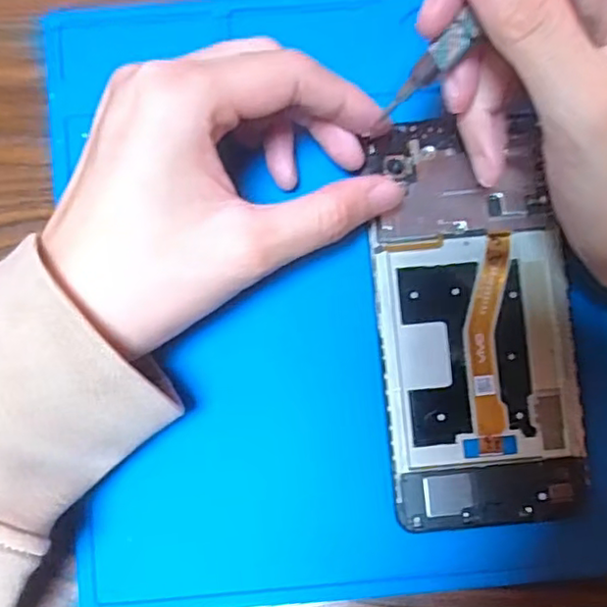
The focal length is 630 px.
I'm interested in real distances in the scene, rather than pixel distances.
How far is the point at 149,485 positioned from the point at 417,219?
0.139m

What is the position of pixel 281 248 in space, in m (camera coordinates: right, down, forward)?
(-0.006, -0.015, 0.207)

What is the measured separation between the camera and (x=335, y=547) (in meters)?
0.221

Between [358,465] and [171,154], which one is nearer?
[171,154]

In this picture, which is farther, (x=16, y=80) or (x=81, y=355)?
(x=16, y=80)

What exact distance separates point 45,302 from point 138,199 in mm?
40

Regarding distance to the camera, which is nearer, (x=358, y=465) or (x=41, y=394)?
(x=41, y=394)

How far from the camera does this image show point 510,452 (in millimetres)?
218

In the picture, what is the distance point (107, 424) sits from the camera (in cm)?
19.1

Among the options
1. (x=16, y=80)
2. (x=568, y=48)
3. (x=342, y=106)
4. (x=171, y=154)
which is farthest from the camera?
(x=16, y=80)

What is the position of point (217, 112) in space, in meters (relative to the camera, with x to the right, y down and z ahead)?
(-0.024, -0.051, 0.193)

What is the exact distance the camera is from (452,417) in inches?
8.79

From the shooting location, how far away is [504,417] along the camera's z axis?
0.222 meters

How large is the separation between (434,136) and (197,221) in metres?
0.101

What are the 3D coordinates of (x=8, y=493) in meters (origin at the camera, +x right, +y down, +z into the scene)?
(-0.086, 0.057, 0.180)

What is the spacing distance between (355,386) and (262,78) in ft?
0.340

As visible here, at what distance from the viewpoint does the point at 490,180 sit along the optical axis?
22.1 centimetres

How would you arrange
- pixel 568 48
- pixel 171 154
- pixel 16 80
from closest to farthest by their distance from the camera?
pixel 568 48 < pixel 171 154 < pixel 16 80

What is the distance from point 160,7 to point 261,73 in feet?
0.312

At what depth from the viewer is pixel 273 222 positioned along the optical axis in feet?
0.672

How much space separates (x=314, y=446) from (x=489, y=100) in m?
0.130

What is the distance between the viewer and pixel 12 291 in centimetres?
18.8

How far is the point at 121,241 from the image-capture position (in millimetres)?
193
